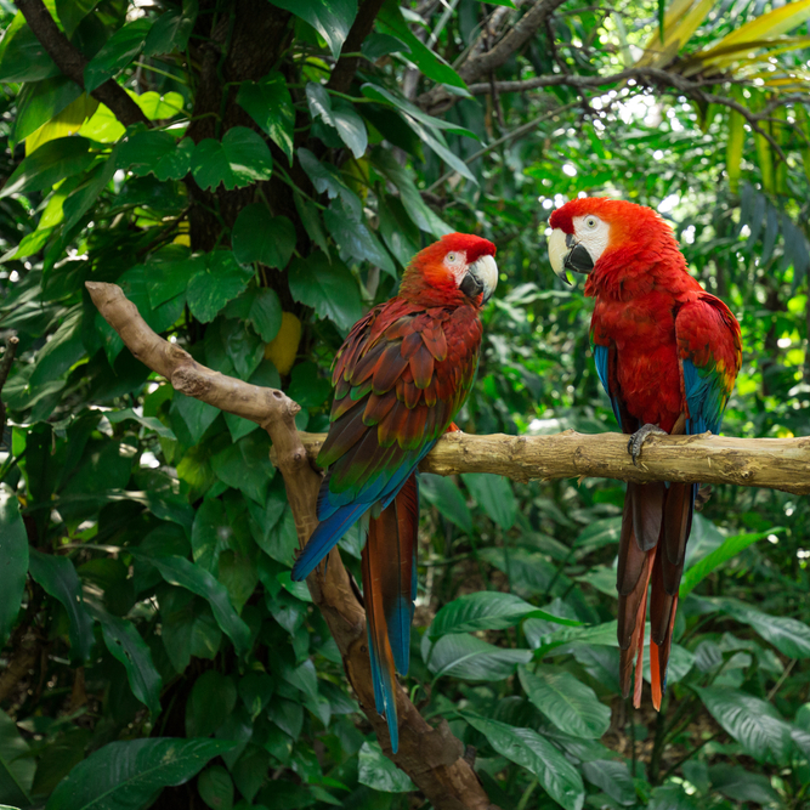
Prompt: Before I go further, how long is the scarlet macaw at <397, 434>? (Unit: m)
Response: 0.78

